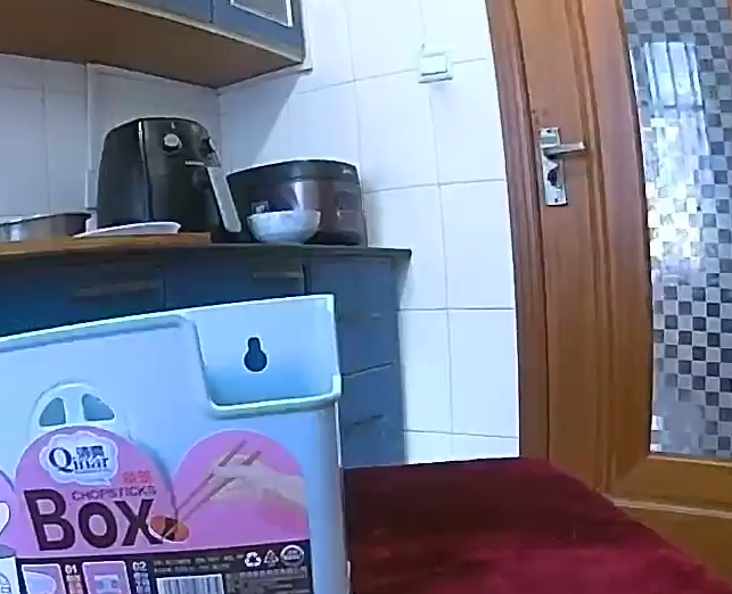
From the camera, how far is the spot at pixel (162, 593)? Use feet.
0.8 feet.
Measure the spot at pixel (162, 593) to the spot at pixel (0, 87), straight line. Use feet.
4.7 feet.
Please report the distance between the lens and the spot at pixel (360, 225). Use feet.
5.4 feet.
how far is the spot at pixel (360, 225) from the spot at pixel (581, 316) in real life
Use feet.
1.8 feet.
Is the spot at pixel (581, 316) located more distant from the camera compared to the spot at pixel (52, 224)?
Yes.
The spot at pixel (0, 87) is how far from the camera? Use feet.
4.4 feet.
